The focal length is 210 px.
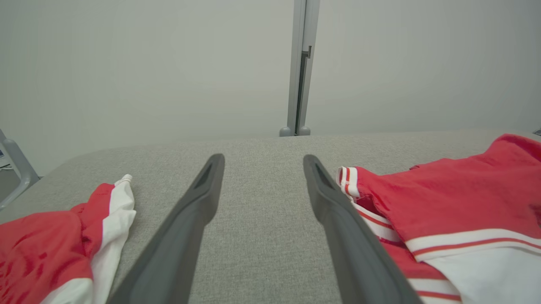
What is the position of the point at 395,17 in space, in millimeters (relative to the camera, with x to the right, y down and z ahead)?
(363, -373, 574)

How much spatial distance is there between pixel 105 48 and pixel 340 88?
71.1 cm

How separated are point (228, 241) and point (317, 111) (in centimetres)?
59.1

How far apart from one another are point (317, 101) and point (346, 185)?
1.686 ft

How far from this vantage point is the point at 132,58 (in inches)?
22.91

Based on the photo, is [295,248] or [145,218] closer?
[295,248]

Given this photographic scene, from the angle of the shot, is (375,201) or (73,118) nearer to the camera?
(375,201)

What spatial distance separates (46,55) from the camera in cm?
55.4

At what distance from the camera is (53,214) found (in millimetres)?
218

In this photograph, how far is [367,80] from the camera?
26.27 inches

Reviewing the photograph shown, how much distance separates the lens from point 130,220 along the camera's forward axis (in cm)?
20.9

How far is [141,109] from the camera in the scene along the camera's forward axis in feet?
2.173

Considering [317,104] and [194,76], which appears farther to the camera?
[317,104]

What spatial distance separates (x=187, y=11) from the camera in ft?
1.753

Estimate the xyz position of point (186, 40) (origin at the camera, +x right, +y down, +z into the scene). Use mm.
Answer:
(-231, -297, 570)

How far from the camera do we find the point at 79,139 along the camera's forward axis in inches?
27.53

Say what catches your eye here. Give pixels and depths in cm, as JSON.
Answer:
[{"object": "garment", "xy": [456, 211], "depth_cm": 19.3}]

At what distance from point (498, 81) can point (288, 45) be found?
2.540 ft
